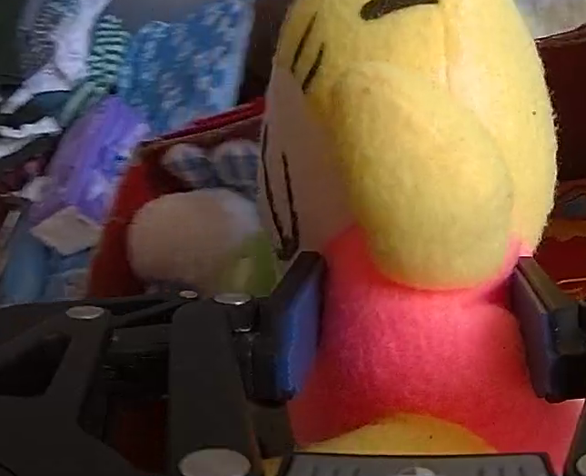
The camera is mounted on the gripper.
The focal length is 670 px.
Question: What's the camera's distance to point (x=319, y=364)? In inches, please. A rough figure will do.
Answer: 5 in

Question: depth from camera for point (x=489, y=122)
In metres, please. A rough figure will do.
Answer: 0.12 m

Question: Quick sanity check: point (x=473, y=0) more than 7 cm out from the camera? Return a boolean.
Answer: True

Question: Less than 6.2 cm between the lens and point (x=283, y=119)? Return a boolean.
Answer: False

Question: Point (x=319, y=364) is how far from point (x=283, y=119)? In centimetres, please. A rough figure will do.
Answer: 6 cm

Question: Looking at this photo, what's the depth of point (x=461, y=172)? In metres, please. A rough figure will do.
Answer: 0.11 m

